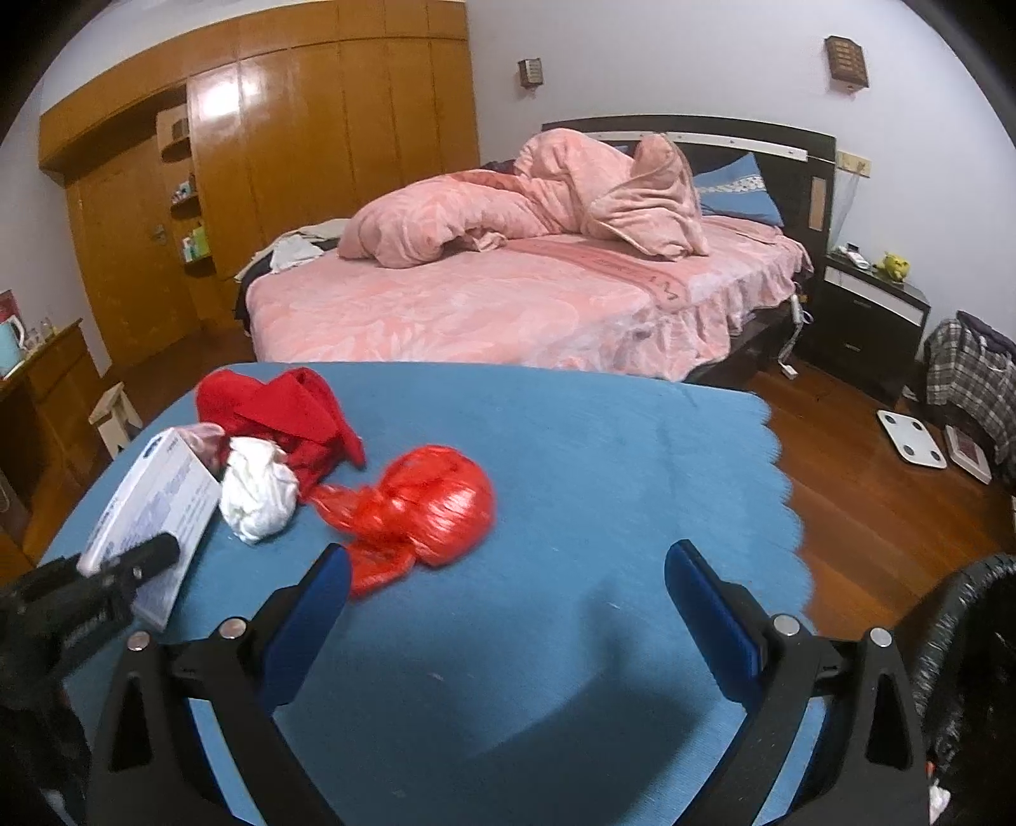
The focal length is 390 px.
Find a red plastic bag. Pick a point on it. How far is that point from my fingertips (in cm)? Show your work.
Where the fingertips would meet: pixel (511, 541), depth ≈ 12.9 cm
Red plastic bag: pixel (428, 511), depth ≈ 15.9 cm
Forward = object depth - fingertip depth = 15.9 - 12.9 = 3.0 cm
Right of the fingertips ≈ -3.4 cm
Down from the fingertips ≈ -0.4 cm
Distance = sqrt(forward^2 + right^2 + down^2) = sqrt(3.0^2 + (-3.4)^2 + (-0.4)^2) = 4.6 cm
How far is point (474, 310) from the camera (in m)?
0.570
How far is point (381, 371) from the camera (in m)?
0.325
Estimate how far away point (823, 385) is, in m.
1.147
